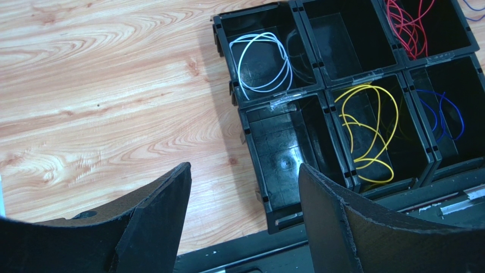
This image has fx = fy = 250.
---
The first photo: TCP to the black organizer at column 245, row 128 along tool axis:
5 in
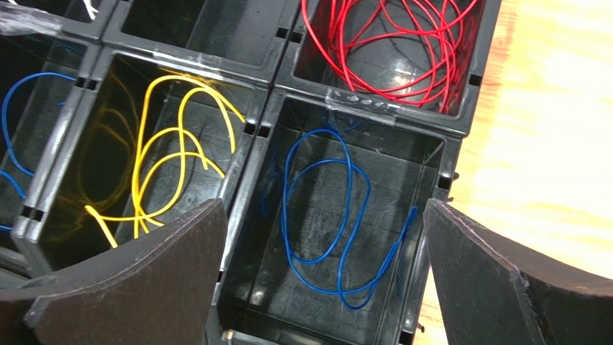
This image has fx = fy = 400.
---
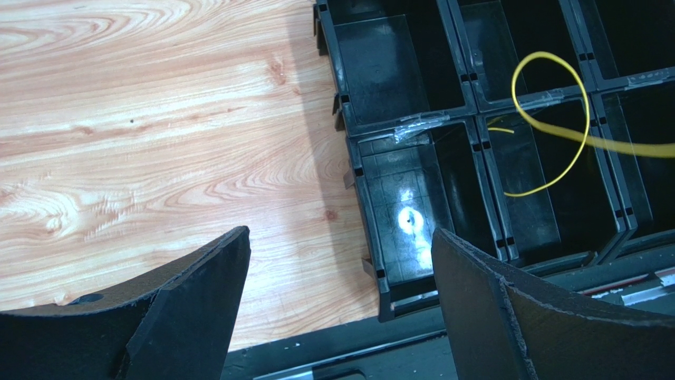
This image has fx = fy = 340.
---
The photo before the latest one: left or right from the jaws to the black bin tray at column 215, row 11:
left
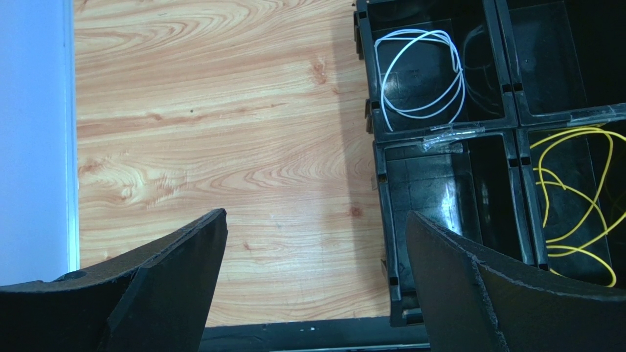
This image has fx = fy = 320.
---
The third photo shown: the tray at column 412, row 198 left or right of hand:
right
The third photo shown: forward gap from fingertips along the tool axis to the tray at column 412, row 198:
6 in
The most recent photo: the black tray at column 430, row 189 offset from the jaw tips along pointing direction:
5 in
